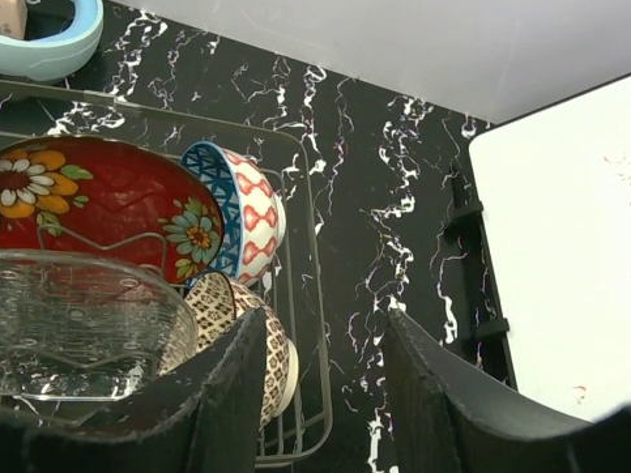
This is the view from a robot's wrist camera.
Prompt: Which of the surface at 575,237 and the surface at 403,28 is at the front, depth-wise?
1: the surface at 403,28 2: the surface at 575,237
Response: 2

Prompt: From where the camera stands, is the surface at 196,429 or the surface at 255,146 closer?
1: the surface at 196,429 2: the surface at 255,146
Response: 1

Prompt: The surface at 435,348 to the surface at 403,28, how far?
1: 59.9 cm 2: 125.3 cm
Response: 1

